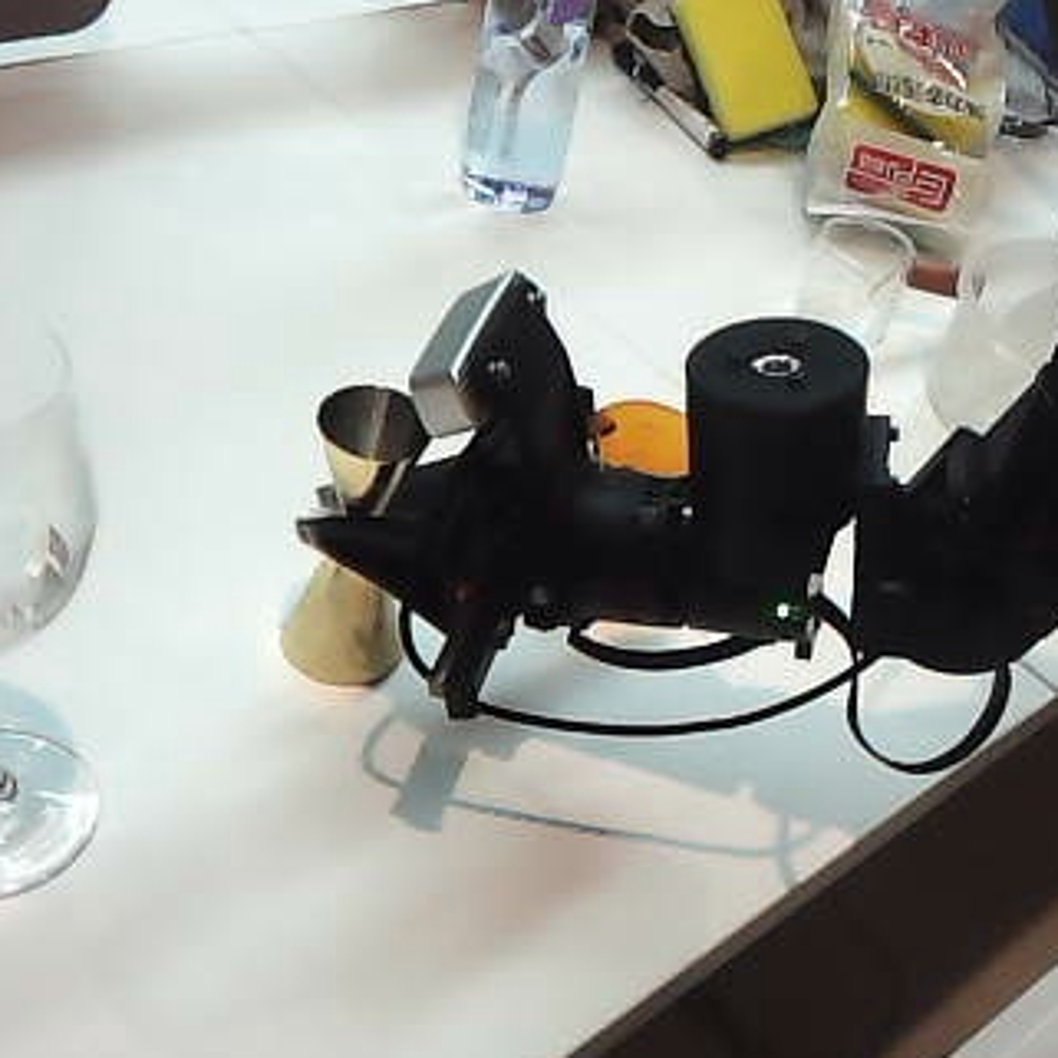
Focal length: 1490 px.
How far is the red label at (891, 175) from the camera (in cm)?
95.6
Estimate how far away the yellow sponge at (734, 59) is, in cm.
105.4
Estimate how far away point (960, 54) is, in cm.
101.6
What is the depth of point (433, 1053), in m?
0.518
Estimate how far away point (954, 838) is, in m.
1.599
